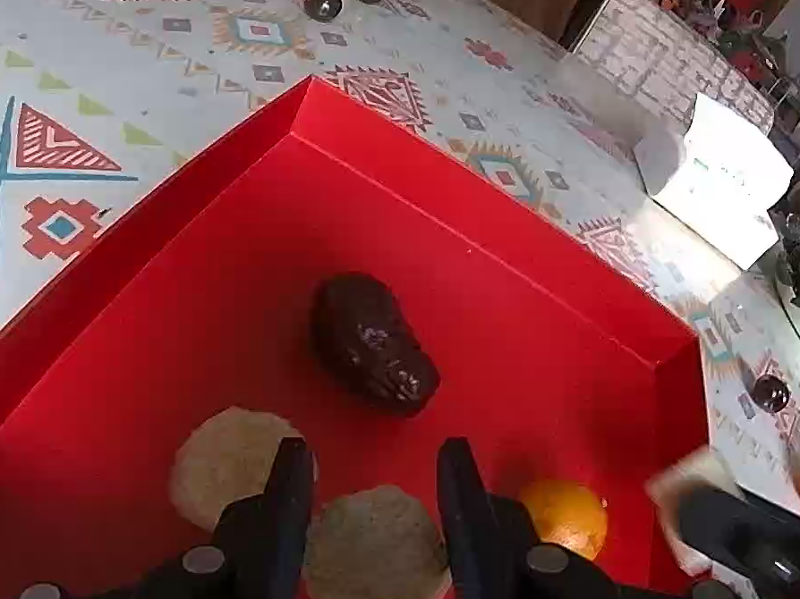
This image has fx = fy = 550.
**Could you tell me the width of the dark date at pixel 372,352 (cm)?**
3.0 centimeters

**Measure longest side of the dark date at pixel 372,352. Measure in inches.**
2.0 inches

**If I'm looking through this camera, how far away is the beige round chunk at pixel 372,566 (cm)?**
10.7 centimeters

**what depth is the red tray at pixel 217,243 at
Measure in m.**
0.199 meters

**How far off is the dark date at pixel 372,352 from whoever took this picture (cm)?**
17.0 centimeters

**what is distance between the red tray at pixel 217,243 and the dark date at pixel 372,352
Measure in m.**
0.075 meters

